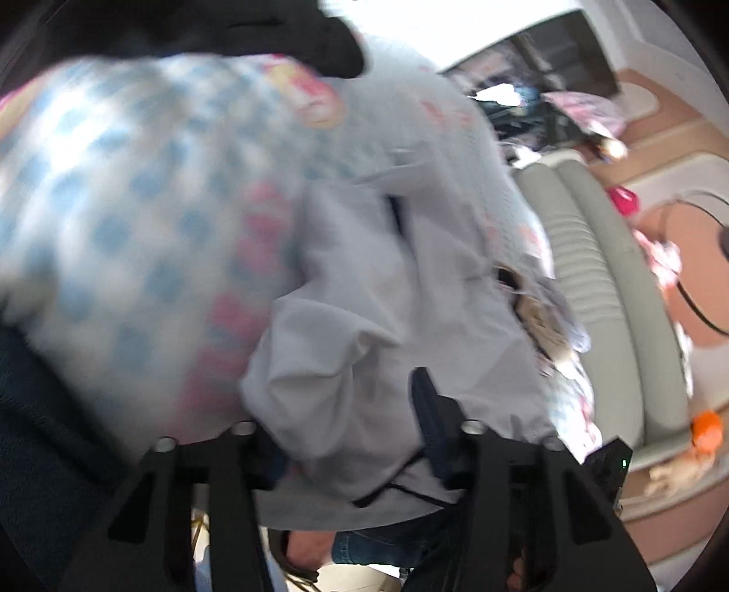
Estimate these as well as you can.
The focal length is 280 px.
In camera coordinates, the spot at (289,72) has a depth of 22 cm.
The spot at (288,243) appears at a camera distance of 15 cm.
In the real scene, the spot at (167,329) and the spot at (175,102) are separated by 13 cm, point to point.
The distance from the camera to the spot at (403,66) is 62 cm.
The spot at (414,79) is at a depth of 64 cm.
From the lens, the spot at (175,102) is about 10 cm away.
